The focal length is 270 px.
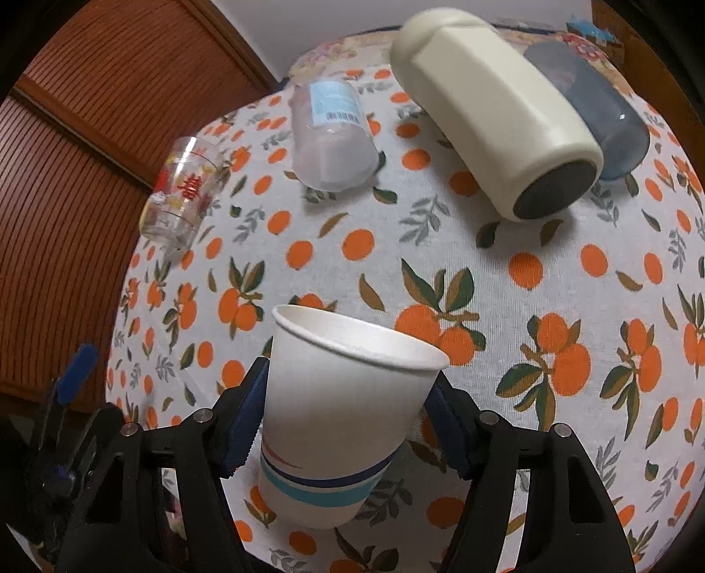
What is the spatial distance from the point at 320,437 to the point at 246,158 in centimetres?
27.4

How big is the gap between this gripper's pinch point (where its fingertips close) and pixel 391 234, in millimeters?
82

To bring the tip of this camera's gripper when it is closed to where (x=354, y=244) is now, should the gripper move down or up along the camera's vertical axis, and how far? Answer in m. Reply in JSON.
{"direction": "up", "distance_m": 0.066}

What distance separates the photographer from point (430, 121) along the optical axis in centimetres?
17.7

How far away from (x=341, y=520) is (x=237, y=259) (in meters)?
0.19

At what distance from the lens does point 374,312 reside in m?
0.15

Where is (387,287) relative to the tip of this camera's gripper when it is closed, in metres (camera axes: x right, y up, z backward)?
(0.022, 0.039, -0.022)

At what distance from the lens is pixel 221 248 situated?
21.6cm

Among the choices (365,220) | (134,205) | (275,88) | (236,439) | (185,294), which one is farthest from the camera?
(275,88)

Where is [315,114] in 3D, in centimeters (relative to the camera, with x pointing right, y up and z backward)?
(-1.9, 11.0, -14.2)

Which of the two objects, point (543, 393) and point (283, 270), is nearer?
point (543, 393)

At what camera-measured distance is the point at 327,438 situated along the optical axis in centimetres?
7.6

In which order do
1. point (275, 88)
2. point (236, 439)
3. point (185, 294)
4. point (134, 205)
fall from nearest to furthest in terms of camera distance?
point (236, 439) → point (185, 294) → point (134, 205) → point (275, 88)

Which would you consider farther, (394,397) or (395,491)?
(395,491)

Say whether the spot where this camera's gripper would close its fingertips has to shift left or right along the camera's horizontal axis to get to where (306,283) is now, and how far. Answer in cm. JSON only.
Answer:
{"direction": "left", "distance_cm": 2.6}

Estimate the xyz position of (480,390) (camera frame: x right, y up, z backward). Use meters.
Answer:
(0.067, -0.049, -0.116)

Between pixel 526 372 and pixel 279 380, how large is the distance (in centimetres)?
11.5

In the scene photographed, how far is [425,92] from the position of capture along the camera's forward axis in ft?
0.41

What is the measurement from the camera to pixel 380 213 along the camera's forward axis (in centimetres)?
16.7

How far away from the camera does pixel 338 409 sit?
0.07 metres

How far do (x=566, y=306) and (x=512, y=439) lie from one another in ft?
0.30

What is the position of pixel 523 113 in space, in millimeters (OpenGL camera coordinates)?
(75, 75, -77)

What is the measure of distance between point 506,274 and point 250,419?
13.8 cm

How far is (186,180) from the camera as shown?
21.0 cm

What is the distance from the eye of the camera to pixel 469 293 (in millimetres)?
133

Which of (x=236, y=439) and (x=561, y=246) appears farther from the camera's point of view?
(x=561, y=246)

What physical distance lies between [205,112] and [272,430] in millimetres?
1061
